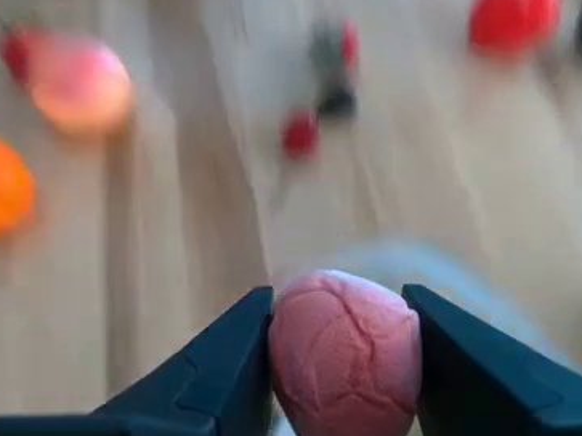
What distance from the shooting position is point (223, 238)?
1.028ft

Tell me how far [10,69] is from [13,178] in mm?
108

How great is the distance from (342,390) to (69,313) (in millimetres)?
234

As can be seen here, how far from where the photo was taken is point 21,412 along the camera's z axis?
0.836 feet

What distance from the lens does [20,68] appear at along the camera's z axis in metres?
0.334

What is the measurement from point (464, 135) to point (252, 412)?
0.341 m

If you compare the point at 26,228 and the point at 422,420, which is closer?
the point at 422,420

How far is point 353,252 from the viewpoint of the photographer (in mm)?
323

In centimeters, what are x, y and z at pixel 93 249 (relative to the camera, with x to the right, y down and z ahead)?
(-11.2, 1.8, 29.8)

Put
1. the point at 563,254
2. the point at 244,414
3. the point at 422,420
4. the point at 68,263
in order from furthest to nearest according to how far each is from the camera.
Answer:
the point at 563,254, the point at 68,263, the point at 422,420, the point at 244,414

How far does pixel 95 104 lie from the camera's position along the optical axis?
12.12 inches

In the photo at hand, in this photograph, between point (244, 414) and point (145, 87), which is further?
point (145, 87)

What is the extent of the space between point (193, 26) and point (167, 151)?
112mm

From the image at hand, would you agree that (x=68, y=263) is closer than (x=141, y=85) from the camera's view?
Yes

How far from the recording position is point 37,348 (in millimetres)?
269

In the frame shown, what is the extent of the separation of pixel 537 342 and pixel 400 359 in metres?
0.270

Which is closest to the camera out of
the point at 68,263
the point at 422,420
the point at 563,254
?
the point at 422,420

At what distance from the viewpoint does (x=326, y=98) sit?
0.375m

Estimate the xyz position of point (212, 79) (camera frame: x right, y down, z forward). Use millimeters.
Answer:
(-55, -96, 366)

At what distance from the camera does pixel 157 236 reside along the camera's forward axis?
0.307m

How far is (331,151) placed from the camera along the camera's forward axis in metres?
0.355

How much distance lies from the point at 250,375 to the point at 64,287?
0.791 feet

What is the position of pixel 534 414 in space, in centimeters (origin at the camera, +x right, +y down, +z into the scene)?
(2.8, 2.2, 5.9)
